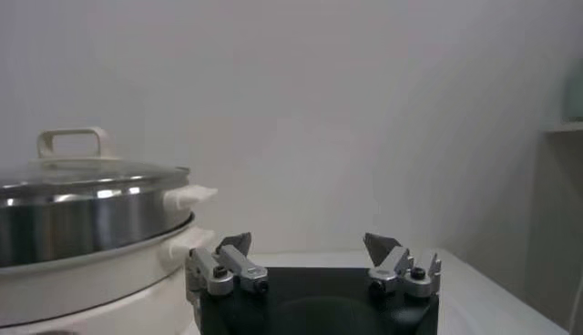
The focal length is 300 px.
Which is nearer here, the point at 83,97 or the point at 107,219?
the point at 107,219

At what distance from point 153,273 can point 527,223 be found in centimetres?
78.1

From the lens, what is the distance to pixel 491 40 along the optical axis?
660 millimetres

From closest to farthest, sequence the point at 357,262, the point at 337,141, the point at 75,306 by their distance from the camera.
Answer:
the point at 75,306
the point at 357,262
the point at 337,141

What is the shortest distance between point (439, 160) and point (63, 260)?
0.690 m

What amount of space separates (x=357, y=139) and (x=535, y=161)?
40.6cm

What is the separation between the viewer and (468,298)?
0.464m

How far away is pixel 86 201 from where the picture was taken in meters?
0.292

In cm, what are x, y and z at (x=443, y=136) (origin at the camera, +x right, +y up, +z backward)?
(33.6, 7.9, -68.2)

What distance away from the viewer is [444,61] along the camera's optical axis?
2.190ft

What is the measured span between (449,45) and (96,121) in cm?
83.2

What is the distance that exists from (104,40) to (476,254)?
0.998 meters

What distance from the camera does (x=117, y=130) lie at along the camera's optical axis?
0.713 metres

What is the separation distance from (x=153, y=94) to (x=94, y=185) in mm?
467

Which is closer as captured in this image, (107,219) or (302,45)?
(107,219)

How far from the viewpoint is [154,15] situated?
0.683 m

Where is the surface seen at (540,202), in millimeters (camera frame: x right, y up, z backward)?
(564, -72, -687)

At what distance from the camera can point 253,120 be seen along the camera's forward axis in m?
0.700

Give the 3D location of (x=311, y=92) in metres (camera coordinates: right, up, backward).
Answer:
(0.037, 0.179, -0.687)

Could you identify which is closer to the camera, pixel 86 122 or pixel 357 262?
pixel 357 262

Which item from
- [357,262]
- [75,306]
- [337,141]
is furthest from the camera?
[337,141]

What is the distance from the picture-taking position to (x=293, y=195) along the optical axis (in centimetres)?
70.7

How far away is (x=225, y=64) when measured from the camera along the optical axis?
2.265 ft
